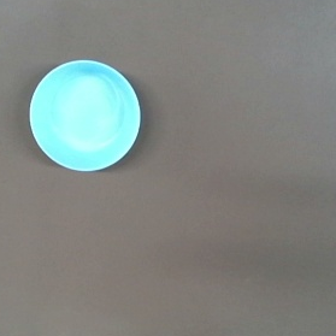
- estimated width of the blue bowl at <86, 117>: 12.2 centimetres.
